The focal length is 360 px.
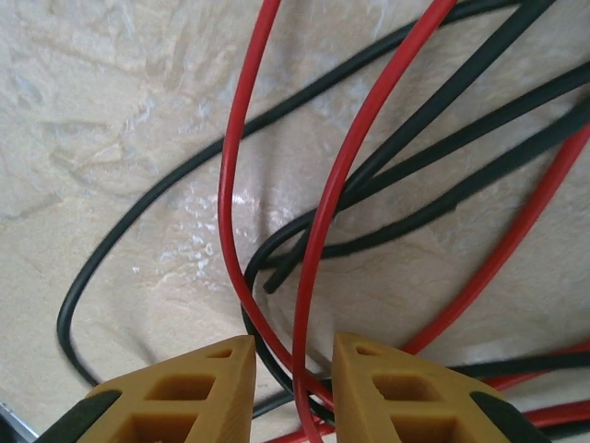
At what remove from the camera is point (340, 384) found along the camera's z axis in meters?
0.083

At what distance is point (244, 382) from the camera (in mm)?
77

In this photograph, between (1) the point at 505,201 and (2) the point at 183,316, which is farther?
(2) the point at 183,316

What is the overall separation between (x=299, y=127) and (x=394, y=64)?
28mm

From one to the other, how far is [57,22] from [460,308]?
128mm

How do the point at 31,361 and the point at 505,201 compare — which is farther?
the point at 31,361

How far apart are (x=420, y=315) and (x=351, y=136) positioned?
0.160 feet

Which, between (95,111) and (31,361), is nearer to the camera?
(95,111)

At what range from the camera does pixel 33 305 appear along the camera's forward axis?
5.36 inches

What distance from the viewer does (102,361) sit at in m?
0.132

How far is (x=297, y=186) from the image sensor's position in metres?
0.090

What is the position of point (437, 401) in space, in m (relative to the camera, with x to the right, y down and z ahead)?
(0.025, 0.031, 0.062)

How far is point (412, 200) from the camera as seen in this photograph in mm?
82

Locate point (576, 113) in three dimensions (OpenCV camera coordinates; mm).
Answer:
(52, -20, 66)

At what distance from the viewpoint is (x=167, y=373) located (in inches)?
2.83

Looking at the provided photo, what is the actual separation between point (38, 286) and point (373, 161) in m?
0.130

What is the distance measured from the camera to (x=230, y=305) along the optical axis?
10.6 cm

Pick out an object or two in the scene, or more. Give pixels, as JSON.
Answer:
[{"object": "red strand", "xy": [225, 185]}]
